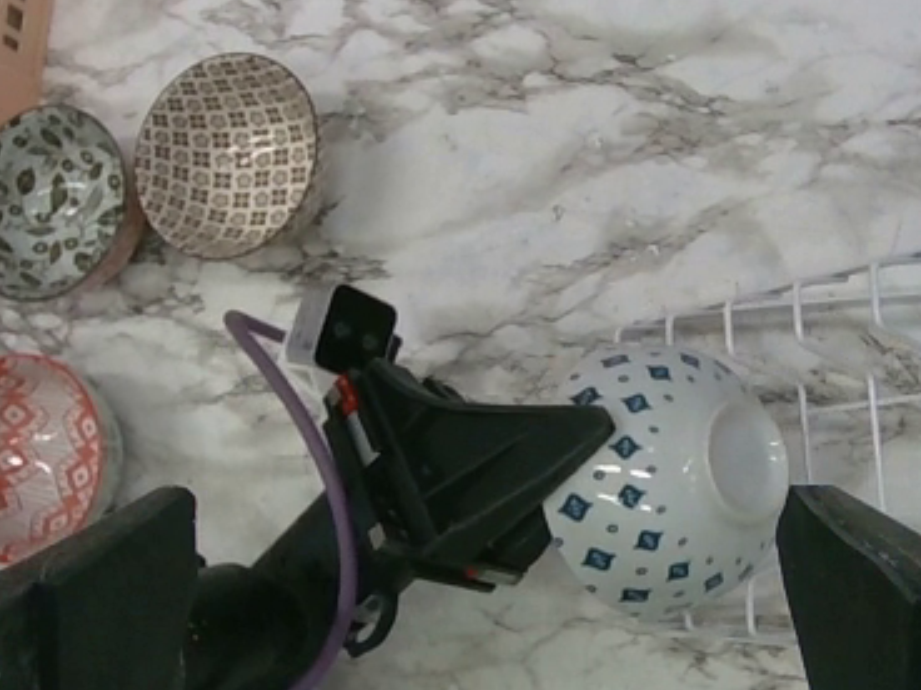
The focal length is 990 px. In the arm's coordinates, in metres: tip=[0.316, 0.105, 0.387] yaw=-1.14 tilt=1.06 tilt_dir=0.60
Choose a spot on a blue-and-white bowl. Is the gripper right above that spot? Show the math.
Blue-and-white bowl: pixel (671, 478)
Where the gripper would land: (680, 517)
Gap right in the picture ~ -0.003 m
Gap up in the picture ~ 0.015 m
Picture right, in the arm's axes = (cos(yaw), sin(yaw)) = (cos(-1.14), sin(-1.14)) = (0.418, -0.909)
Picture up, in the arm's axes = (-sin(yaw), cos(yaw)) = (0.909, 0.418)
Move = gap right * picture right + gap up * picture up = -0.003 * (0.418, -0.909) + 0.015 * (0.909, 0.418) = (0.012, 0.009) m
Goal = tip + move = (0.316, 0.105) + (0.012, 0.009) = (0.328, 0.114) m
Length of the move = sqrt(0.012**2 + 0.009**2) = 0.015 m
Lined up (within 0.02 m)? 0.015 < 0.02, so yes
